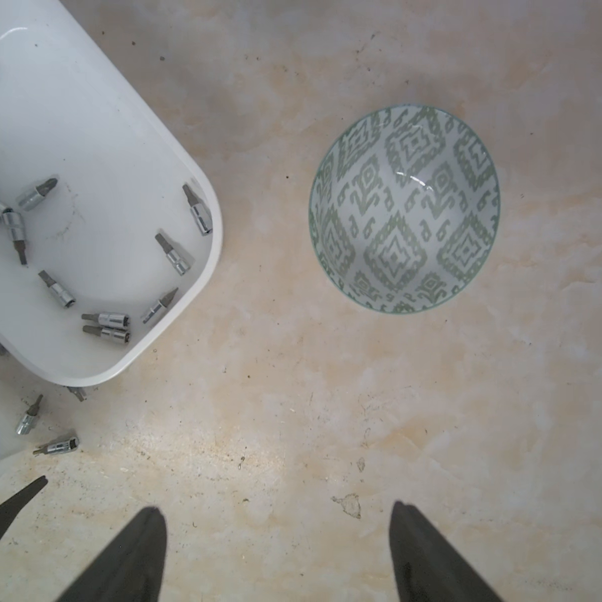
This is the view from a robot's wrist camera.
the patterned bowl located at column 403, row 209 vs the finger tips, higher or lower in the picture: Higher
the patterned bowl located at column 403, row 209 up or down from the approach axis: Up
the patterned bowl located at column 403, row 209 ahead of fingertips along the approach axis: 202 mm
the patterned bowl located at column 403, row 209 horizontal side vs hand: Right
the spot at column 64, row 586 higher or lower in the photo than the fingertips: Lower
